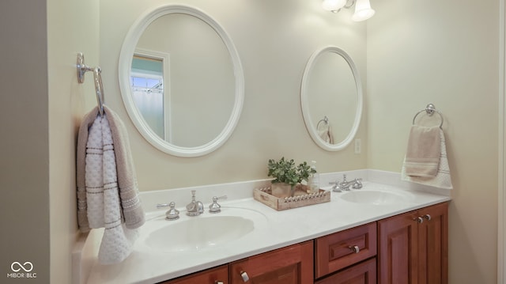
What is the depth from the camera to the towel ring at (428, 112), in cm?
146.3
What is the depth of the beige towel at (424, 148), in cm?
142.8
